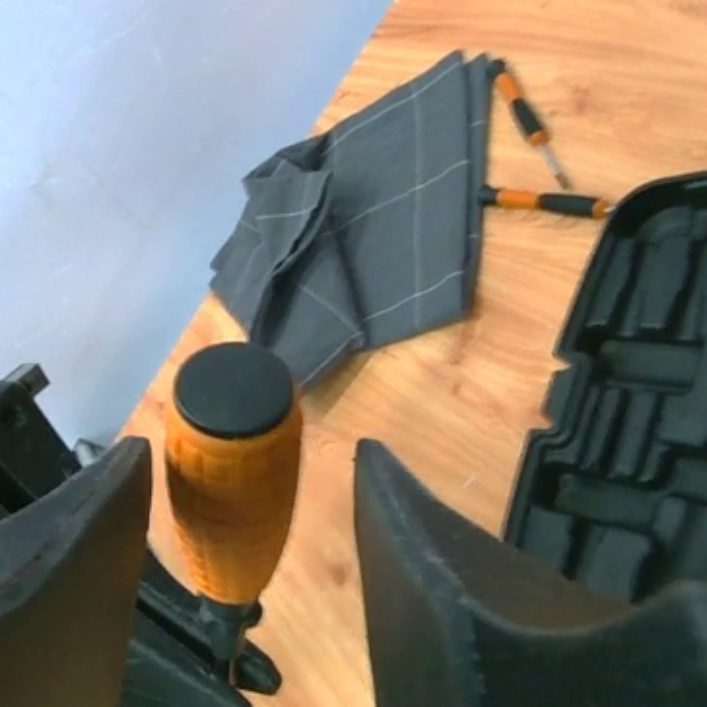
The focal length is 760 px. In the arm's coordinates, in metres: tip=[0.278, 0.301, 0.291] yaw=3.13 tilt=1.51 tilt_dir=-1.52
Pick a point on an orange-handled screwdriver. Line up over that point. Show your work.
Orange-handled screwdriver: at (235, 416)
Where the gripper would land: (251, 457)
Error right in the picture ≈ 0.015 m, ignoring height (the point only appears left of the landing spot because of the viewpoint)
Error up in the picture ≈ -0.005 m, ignoring height (the point only appears above the landing spot because of the viewpoint)
Picture right, in the arm's axes = (cos(yaw), sin(yaw)) = (cos(3.13), sin(3.13)) = (-1.000, 0.012)
Picture up, in the arm's axes = (-sin(yaw), cos(yaw)) = (-0.012, -1.000)
Move = error right · picture right + error up · picture up = 0.015 · (-1.000, 0.012) + (-0.005) · (-0.012, -1.000) = (-0.015, 0.005) m
New position = tip + move = (0.278, 0.301) + (-0.015, 0.005) = (0.263, 0.306) m
Distance to move = √((-0.015)² + 0.005²) = 0.016 m
Lined up to begin with (within 0.02 m)? 0.016 < 0.02, so yes
